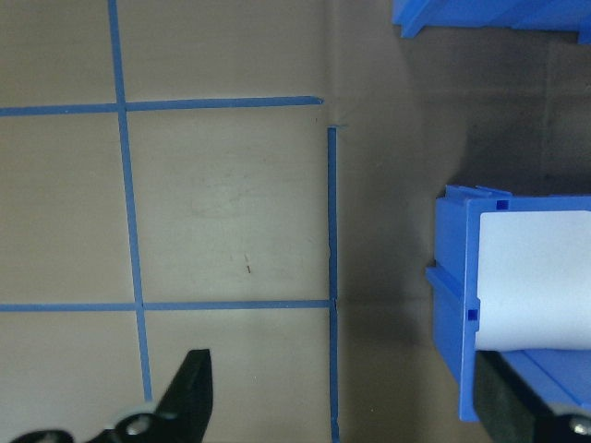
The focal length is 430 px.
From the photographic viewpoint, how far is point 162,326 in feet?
1.739

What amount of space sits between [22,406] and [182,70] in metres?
0.478

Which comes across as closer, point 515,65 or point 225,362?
point 515,65

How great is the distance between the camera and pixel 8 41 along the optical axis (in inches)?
18.86

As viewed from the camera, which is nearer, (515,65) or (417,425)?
(515,65)

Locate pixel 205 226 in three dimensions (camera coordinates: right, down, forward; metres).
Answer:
(-0.112, 0.006, 0.507)

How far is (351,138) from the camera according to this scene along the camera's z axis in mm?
484

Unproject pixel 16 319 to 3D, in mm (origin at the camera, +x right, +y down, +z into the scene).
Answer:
(-356, 123, 536)

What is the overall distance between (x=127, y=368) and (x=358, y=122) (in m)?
0.417

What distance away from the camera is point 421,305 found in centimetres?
51.4

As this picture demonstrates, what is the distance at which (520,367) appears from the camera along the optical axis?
449 mm

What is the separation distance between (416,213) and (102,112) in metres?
0.380

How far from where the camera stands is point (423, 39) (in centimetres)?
46.4

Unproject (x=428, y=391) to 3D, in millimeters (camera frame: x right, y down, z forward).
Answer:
(161, 211, 531)

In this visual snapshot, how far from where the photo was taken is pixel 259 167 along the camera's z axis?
19.42 inches

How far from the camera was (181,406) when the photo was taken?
0.111m

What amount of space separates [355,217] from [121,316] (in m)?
0.313

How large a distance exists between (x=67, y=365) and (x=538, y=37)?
0.678 metres

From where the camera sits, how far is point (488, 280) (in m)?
0.480

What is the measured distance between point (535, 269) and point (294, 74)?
341mm

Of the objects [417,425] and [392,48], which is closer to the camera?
[392,48]
